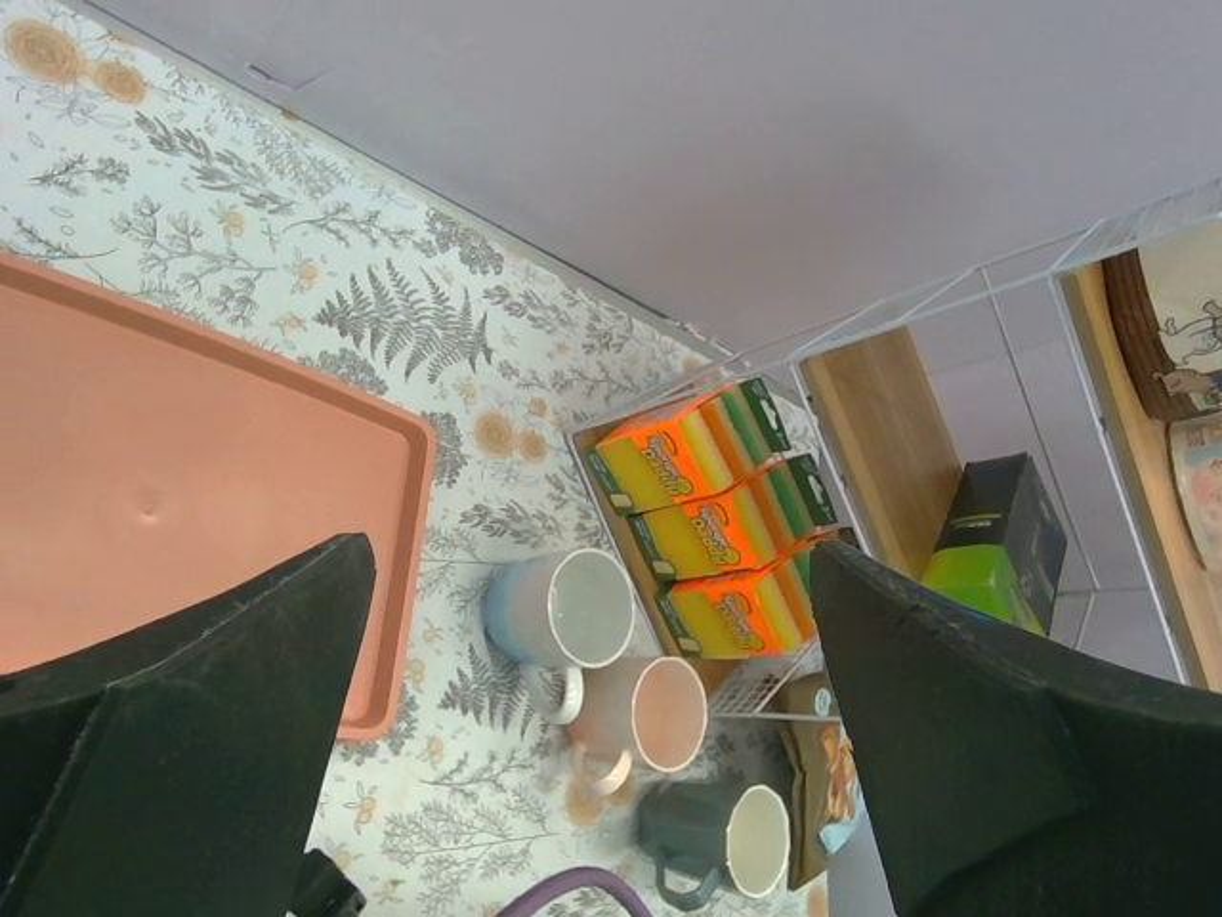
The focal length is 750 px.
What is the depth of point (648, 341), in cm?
80.0
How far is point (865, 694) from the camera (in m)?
0.120
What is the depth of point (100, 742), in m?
0.069
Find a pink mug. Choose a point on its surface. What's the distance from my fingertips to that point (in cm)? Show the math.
Where the fingertips would meet: pixel (589, 556), depth ≈ 14.9 cm
Pink mug: pixel (659, 726), depth ≈ 62.2 cm
Forward = object depth − fingertip depth = 62.2 − 14.9 = 47.3 cm
Right of the fingertips ≈ 5.4 cm
Down from the fingertips ≈ 19.9 cm
Straight-line distance = √(forward² + right² + down²) = √(47.3² + 5.4² + 19.9²) = 51.6 cm
